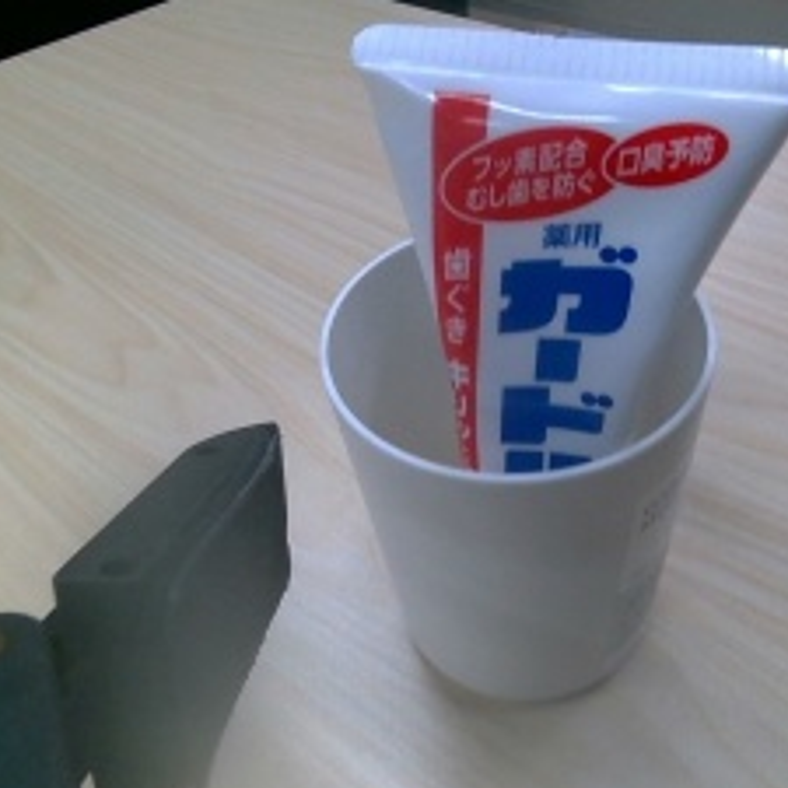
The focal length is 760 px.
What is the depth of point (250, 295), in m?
0.32
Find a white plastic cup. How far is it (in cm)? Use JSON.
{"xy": [520, 509], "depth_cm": 12.6}
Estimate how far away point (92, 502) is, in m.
0.25
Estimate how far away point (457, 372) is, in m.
0.12
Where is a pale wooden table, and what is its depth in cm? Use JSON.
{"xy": [12, 316], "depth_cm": 32.3}
